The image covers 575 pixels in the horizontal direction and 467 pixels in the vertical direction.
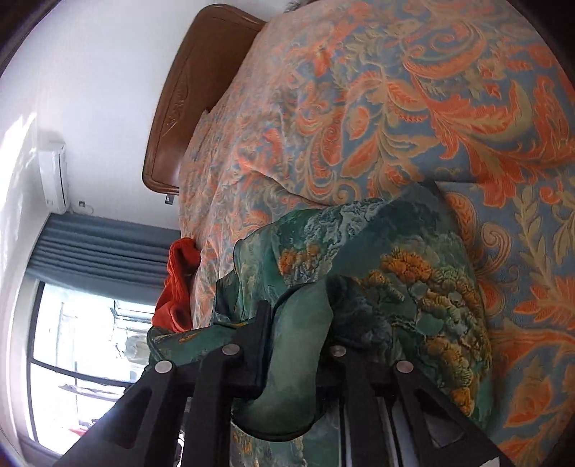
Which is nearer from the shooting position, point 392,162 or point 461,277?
point 461,277

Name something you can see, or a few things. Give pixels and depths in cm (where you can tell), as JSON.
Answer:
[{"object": "blue curtain", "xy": [100, 247], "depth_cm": 184.4}, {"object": "red fleece", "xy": [179, 280]}, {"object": "window", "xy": [83, 341]}, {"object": "cover", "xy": [395, 89], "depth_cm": 12.7}]

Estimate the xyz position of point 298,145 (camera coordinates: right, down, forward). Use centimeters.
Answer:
(1.8, -12.8, 25.5)

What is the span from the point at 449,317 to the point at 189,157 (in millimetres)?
1538

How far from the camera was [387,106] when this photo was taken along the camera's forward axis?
136 mm

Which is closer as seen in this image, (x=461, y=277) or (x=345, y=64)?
(x=461, y=277)

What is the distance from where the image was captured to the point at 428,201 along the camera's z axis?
3.89 inches

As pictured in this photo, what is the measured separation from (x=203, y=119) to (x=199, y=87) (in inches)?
9.66

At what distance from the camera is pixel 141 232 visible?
2196mm

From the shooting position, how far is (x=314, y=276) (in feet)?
0.457

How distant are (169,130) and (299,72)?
4.749ft

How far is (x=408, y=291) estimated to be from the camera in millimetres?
100

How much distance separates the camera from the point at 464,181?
0.290 feet

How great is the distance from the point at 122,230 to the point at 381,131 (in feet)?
8.972

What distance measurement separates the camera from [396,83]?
4.95 inches

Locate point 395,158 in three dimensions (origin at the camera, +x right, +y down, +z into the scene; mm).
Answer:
(78, -62, 132)

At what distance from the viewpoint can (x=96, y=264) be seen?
1.691 metres

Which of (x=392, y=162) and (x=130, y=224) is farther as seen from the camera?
(x=130, y=224)
